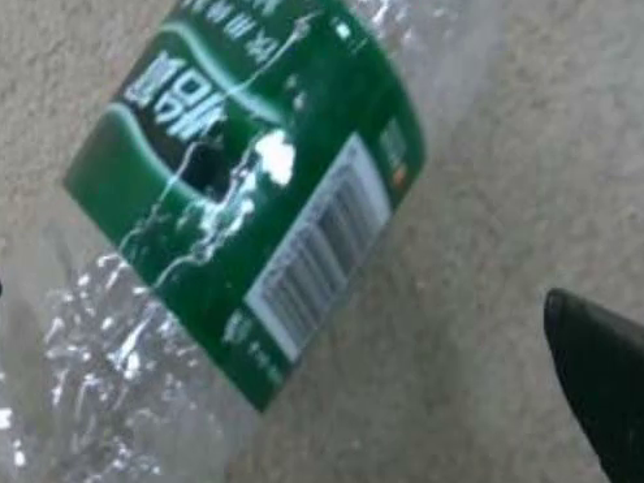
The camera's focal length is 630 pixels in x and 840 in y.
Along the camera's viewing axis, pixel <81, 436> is 114 mm out.
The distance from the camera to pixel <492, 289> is 167 mm.
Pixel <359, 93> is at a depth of 120 mm.
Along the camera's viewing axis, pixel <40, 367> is 116 mm out.
